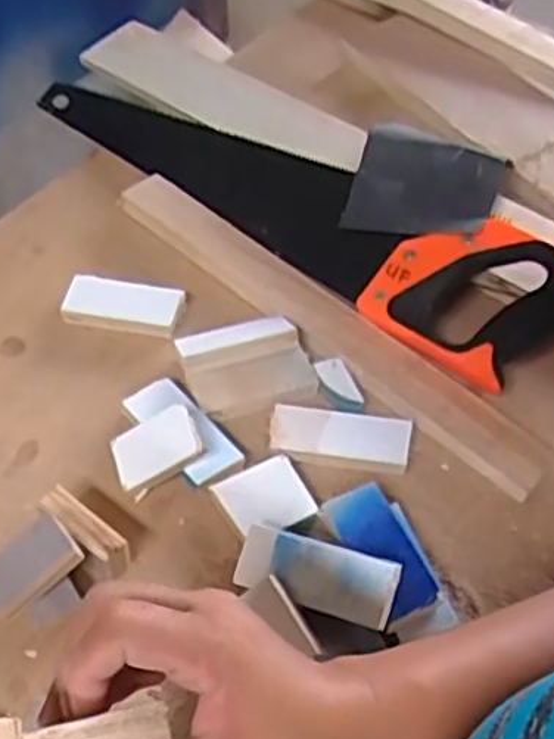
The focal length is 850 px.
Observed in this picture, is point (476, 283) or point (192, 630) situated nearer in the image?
point (192, 630)

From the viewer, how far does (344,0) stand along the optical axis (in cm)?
93.2

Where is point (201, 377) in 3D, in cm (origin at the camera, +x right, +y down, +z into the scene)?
(-5.3, 0.7, 59.2)

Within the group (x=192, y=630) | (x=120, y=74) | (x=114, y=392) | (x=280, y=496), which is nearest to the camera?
(x=192, y=630)

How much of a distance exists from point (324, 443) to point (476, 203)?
23.7 centimetres

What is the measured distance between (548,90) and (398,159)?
192mm

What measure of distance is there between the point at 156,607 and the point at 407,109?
0.61 metres

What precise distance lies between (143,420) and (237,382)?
7.1 centimetres

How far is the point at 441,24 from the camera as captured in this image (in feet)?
2.67

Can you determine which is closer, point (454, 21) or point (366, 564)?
point (366, 564)

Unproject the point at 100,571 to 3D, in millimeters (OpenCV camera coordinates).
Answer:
(-108, 124, 509)

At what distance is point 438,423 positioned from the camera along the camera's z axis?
58.3 centimetres

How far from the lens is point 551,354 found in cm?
63.9

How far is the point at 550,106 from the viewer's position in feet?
2.51

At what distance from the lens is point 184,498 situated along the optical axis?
55.1 centimetres

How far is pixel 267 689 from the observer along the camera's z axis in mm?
304

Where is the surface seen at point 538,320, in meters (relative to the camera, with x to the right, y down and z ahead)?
(0.184, -0.034, 0.607)

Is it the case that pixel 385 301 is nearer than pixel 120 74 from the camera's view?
Yes

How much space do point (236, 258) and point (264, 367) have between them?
0.11 metres

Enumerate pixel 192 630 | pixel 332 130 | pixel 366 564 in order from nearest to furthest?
pixel 192 630 < pixel 366 564 < pixel 332 130

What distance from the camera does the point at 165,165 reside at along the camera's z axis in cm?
72.5

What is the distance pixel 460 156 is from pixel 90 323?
307mm

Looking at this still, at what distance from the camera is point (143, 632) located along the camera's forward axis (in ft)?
0.94
